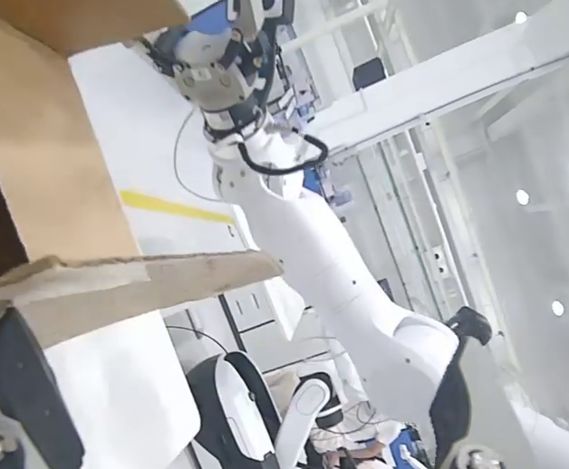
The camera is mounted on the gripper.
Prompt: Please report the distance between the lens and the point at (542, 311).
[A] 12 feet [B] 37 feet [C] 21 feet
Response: C

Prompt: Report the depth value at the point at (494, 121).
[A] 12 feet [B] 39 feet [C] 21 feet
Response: C

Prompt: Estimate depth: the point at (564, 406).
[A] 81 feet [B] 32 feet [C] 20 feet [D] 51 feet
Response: C

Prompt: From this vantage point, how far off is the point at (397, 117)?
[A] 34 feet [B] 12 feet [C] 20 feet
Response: C

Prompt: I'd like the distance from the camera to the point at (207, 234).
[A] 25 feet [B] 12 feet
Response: B

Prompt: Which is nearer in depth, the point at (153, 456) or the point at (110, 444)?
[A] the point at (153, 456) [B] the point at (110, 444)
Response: B

